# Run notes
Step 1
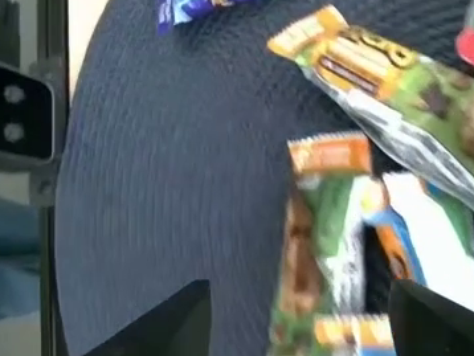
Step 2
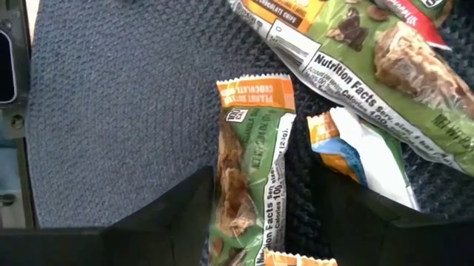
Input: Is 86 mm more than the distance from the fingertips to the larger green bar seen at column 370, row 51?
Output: yes
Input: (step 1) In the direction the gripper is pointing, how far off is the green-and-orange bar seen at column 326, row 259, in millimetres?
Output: 36 mm
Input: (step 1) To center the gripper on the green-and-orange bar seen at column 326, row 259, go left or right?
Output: right
